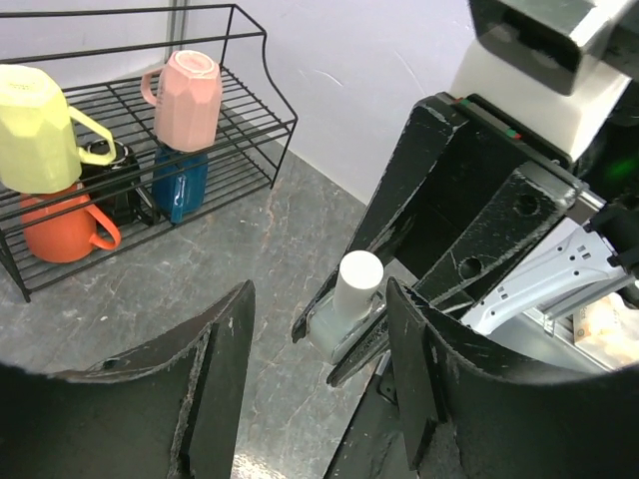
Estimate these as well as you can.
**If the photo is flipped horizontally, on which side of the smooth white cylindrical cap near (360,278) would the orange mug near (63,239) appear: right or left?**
Right.

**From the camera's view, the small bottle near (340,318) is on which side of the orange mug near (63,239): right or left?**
Right.

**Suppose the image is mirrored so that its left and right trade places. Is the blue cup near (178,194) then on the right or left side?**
Right.

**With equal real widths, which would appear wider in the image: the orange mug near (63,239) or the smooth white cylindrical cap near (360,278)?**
The smooth white cylindrical cap.

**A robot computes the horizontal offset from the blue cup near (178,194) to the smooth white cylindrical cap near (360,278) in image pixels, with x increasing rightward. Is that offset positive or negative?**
Positive.

